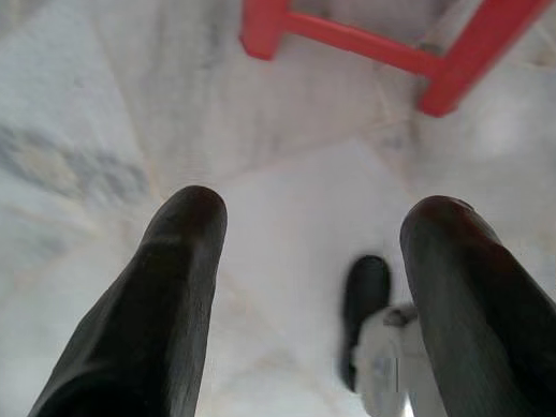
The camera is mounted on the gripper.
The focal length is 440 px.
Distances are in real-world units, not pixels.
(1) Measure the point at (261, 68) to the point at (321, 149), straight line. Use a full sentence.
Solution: Between the point at (261, 68) and the point at (321, 149), the distance is 0.154 m.
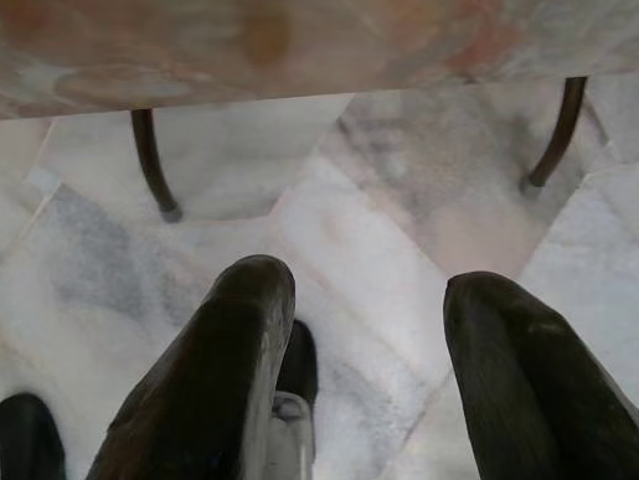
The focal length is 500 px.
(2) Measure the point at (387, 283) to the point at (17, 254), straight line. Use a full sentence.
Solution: Between the point at (387, 283) and the point at (17, 254), the distance is 0.484 m.
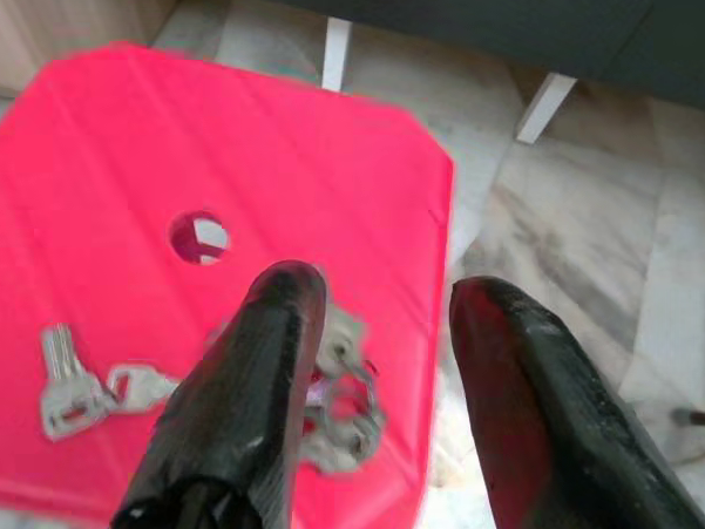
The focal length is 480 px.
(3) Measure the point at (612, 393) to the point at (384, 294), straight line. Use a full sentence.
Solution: Between the point at (612, 393) and the point at (384, 294), the distance is 0.183 m.
